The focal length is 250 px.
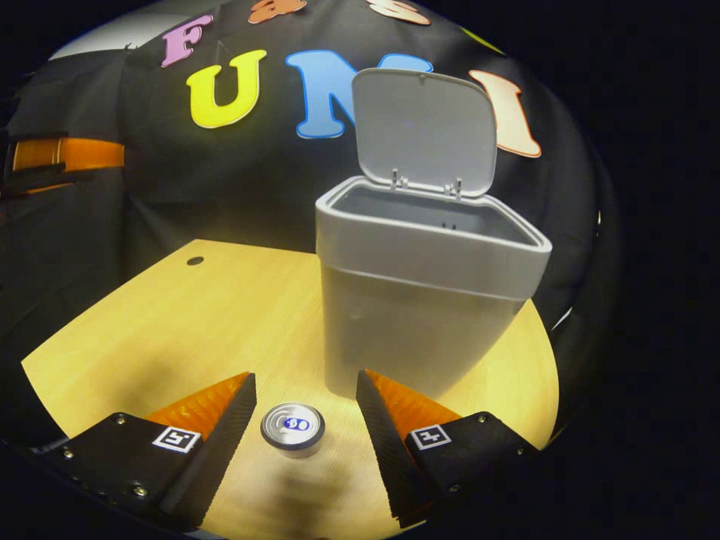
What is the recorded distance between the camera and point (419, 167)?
0.929 ft

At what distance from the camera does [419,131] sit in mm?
248

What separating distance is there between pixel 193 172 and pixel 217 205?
0.149 meters

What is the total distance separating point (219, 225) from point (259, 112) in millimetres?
407

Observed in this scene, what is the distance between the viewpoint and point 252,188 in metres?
0.556

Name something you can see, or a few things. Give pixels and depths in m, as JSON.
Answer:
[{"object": "table", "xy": [171, 323], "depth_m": 0.352}]

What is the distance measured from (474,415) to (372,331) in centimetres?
13.1

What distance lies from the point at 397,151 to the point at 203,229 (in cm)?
66.7

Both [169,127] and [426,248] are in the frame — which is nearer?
[426,248]

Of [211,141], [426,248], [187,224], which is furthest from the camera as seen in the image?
[187,224]

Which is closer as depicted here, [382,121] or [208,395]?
[208,395]

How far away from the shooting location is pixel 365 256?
157mm

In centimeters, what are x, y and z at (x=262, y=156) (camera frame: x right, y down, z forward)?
(-22.4, -32.5, 50.0)

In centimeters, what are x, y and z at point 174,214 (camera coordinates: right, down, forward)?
(-60.4, -22.3, 60.7)

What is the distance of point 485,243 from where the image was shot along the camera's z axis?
13.4 cm

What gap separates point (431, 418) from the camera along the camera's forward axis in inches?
3.54

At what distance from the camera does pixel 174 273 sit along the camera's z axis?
1.645 feet

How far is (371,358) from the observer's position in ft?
0.743
